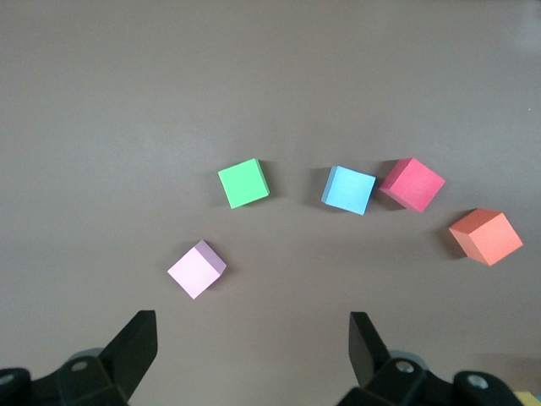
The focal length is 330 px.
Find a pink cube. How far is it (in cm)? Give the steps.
Location: (197, 268)
Opposite edges: (180, 286), (215, 253)
Apparent span = √((215 − 180)² + (286 − 253)²) = 48 px
True span ≈ 7.7 cm
Distance from the camera = focal length × true span / apparent span = 330 × 7.7 / 48 = 52.9 cm
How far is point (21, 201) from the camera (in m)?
0.570
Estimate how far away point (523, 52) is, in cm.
52.4
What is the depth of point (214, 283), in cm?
57.6
